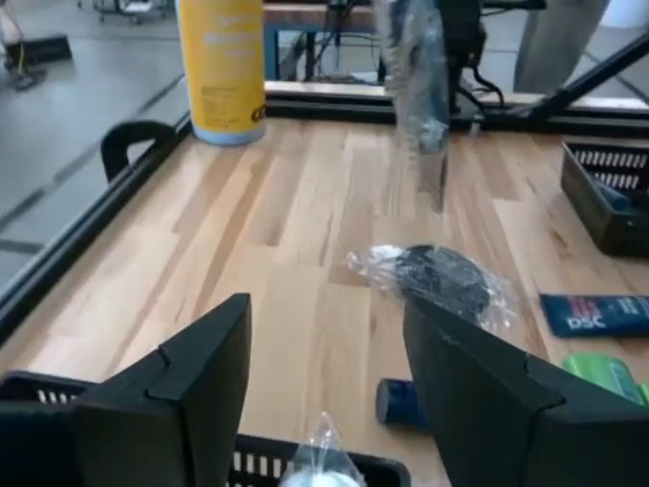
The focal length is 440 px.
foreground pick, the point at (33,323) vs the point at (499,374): point at (499,374)
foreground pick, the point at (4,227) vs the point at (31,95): point at (4,227)
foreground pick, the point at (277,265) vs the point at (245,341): point at (245,341)
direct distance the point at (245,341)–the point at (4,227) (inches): 91.7
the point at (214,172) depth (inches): 21.5
